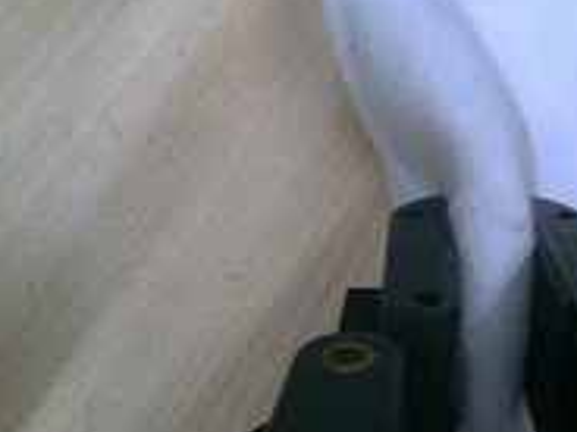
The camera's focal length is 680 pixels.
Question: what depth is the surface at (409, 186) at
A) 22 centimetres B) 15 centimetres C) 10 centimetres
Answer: C) 10 centimetres

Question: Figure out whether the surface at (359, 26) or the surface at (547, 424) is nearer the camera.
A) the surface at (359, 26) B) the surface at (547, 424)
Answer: B) the surface at (547, 424)

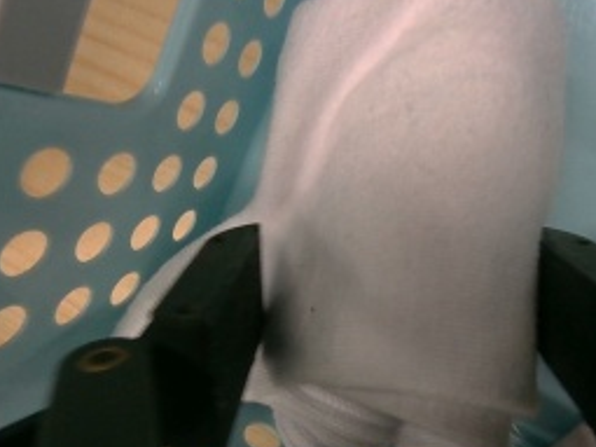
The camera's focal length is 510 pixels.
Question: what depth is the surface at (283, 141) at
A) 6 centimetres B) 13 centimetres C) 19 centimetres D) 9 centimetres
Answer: D) 9 centimetres

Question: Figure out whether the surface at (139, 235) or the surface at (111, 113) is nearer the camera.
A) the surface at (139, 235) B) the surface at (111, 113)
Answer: B) the surface at (111, 113)

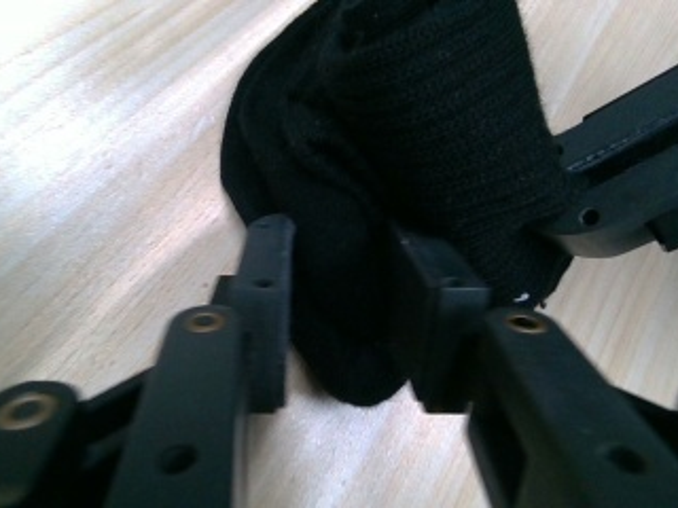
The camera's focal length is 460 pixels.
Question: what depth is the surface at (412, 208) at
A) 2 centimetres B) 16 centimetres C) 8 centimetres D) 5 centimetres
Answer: C) 8 centimetres

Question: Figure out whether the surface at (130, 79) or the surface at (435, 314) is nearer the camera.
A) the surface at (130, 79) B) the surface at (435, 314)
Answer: B) the surface at (435, 314)

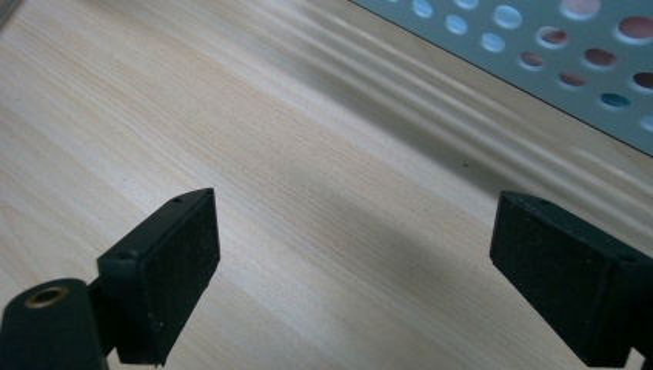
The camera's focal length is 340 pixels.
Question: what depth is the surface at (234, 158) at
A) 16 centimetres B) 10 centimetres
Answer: A) 16 centimetres

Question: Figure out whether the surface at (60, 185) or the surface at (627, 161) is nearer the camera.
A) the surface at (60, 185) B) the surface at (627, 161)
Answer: B) the surface at (627, 161)

